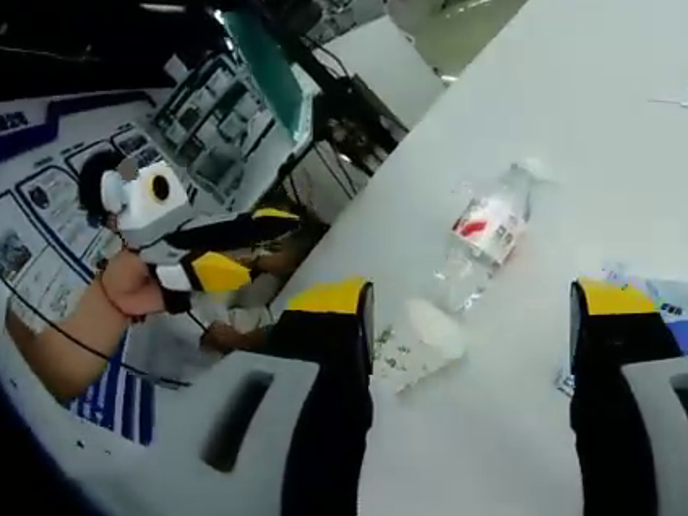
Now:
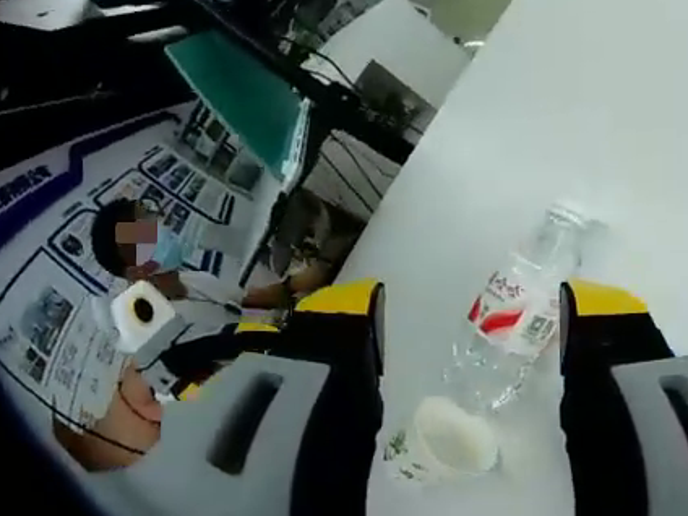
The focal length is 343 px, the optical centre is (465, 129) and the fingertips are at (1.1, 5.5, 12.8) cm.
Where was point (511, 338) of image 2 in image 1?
[482, 240]
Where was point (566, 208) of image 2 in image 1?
[526, 164]
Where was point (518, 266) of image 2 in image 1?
[488, 198]
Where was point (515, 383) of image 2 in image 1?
[482, 286]
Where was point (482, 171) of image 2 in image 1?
[463, 153]
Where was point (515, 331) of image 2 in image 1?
[485, 235]
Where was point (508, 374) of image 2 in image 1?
[478, 273]
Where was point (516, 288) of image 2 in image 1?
[486, 204]
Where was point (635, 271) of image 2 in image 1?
[571, 221]
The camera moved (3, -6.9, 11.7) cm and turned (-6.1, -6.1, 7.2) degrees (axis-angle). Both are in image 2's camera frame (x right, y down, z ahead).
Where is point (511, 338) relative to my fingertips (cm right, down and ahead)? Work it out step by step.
Same point in image 1: (482, 240)
Lens distortion: too large to triangulate
Estimated depth ~ 18.5 cm
Right of the camera ~ 2.9 cm
Down from the camera ~ 13.2 cm
From the fingertips = (right, down, depth) - fingertips = (2.9, 13.2, 18.5) - (1.1, 5.5, 12.8) = (1.8, 7.7, 5.7) cm
Is that point where the fingertips would close? no
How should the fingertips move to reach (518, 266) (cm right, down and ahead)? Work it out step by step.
Same point in image 1: (488, 198)
Lens distortion: too large to triangulate
Estimated depth ~ 21.2 cm
Right of the camera ~ 3.5 cm
Down from the camera ~ 9.1 cm
From the fingertips = (right, down, depth) - fingertips = (3.5, 9.1, 21.2) - (1.1, 5.5, 12.8) = (2.4, 3.6, 8.4) cm
Is that point where the fingertips would close? no
